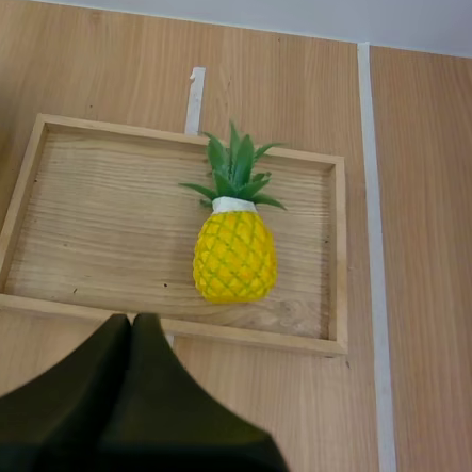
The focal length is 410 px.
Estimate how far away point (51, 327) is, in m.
0.307
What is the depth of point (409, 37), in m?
0.407
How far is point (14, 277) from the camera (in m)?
0.309
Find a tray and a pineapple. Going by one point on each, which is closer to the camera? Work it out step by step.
Tray: at (100, 227), depth ≈ 32.7 cm
Pineapple: at (236, 264), depth ≈ 26.3 cm
Comparison: 26.3 < 32.7
Closer: pineapple
